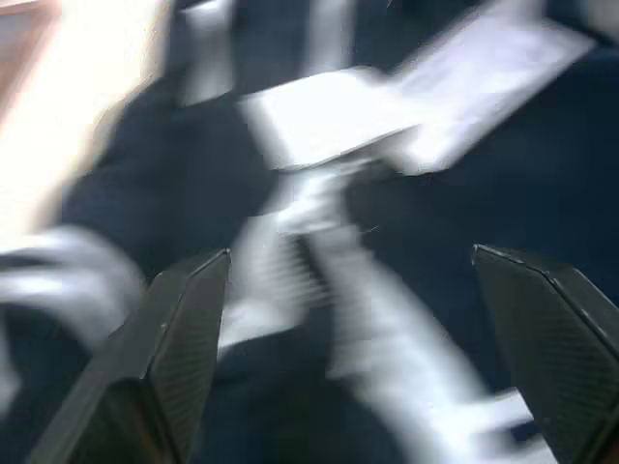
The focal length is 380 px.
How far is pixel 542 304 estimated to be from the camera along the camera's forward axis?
7.3 centimetres

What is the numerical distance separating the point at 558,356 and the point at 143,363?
2.79 inches

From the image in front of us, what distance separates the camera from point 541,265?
76mm

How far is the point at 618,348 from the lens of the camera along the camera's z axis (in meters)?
0.056

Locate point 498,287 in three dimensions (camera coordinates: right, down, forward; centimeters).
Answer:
(4.3, 1.2, 8.7)

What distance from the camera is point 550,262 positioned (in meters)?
0.077

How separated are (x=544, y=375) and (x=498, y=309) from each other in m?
0.018

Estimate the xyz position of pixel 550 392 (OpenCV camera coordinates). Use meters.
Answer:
(0.045, 0.030, 0.071)

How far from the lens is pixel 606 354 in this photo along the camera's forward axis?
5.8cm

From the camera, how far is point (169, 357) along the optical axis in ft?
0.197

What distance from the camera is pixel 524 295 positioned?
7.8 cm

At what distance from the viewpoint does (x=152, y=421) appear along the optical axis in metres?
0.057

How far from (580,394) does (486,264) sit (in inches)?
1.39

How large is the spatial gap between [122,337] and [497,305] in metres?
0.079

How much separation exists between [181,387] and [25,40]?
19.41 inches

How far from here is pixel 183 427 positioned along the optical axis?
0.212ft

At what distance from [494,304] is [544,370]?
0.020 meters

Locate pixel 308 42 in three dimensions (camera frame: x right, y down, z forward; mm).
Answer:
(-1, -127, 250)
